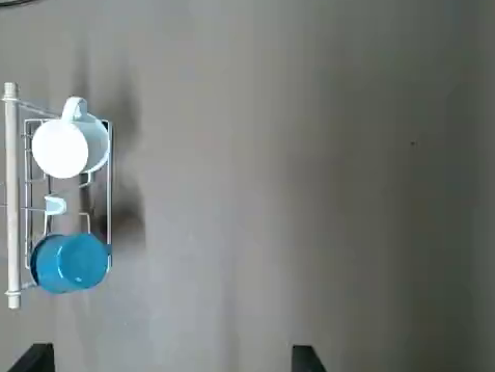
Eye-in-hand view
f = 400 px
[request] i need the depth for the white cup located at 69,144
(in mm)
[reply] It's roughly 452 mm from the lens.
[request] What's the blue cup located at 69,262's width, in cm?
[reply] 9.0 cm
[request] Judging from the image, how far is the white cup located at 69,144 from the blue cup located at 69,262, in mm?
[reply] Around 132 mm.
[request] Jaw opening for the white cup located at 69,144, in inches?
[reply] Roughly 3.5 in.
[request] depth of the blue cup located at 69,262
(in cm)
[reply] Its depth is about 45.7 cm.
